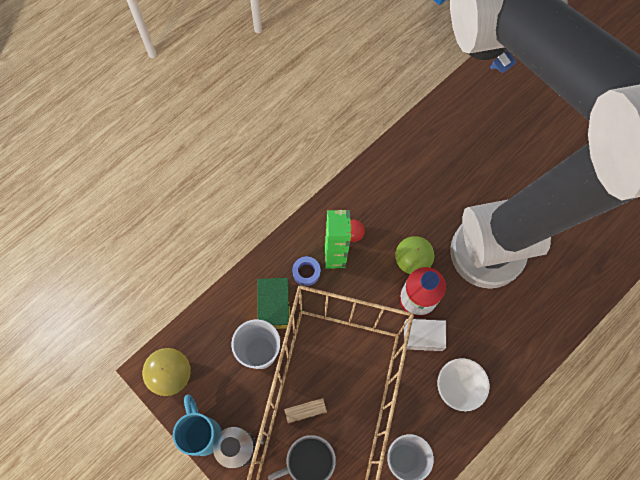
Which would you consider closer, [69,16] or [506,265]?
[506,265]

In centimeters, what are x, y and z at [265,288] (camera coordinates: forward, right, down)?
(125.2, -10.0, 8.9)

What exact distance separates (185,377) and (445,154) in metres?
0.67

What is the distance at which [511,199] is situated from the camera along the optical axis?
1061 millimetres

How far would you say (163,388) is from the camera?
1171mm

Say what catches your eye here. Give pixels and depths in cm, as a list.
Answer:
- bottle (422, 291): 117.2 cm
- cup (256, 344): 125.6 cm

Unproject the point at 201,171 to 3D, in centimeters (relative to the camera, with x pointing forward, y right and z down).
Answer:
(225.5, -39.0, -22.6)

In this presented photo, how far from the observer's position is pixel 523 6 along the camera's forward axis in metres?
0.82

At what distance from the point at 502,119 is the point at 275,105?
1085 mm

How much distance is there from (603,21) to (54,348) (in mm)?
1731

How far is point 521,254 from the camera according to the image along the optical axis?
1.17m

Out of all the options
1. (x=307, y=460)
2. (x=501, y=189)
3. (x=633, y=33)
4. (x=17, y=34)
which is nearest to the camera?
(x=307, y=460)

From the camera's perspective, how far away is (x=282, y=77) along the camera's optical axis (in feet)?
7.77

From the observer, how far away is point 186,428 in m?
1.19

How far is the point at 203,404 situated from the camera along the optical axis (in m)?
1.23

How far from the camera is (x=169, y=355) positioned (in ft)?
3.88

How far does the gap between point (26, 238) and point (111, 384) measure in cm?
55.2

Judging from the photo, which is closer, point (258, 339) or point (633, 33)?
point (258, 339)
